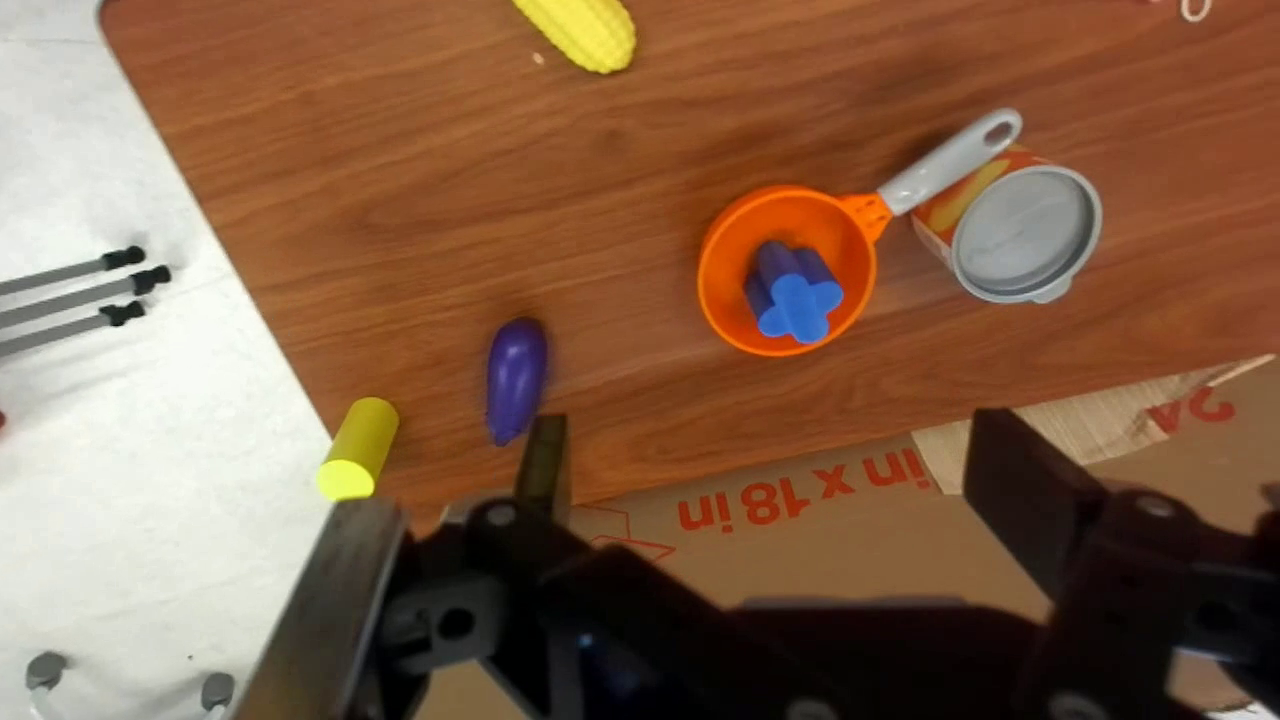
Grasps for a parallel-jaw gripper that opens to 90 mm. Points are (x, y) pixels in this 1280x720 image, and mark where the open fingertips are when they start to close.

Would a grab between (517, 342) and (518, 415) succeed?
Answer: No

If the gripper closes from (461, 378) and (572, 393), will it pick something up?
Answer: Yes

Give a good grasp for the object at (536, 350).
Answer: [[474, 375], [560, 383]]

